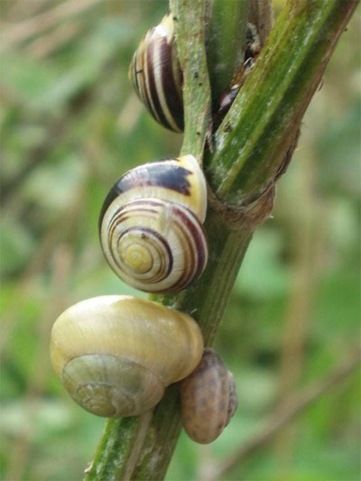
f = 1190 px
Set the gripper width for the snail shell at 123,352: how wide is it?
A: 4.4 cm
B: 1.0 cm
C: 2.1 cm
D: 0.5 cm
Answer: C
